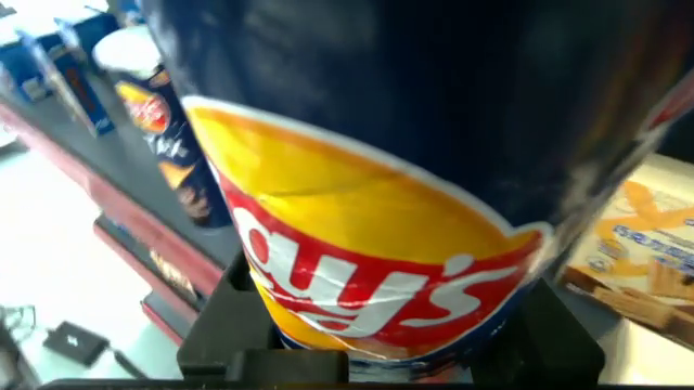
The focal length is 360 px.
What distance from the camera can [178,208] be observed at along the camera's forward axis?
14.25 inches

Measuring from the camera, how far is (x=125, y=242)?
84.8cm

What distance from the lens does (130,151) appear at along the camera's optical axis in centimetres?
44.5

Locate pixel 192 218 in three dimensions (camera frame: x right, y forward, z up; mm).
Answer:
(-147, 338, -24)

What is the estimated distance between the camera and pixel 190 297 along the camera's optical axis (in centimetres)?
76.3

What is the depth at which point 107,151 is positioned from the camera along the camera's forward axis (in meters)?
0.445

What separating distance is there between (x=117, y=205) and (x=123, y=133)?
0.146m

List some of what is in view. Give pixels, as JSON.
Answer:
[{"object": "held can", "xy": [369, 217]}]

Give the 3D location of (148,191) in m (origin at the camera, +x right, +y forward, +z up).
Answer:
(-0.214, 0.380, 0.002)

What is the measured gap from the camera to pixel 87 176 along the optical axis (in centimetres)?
41.3

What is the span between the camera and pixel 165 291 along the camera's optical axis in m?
0.792

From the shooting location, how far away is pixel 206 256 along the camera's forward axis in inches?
12.46
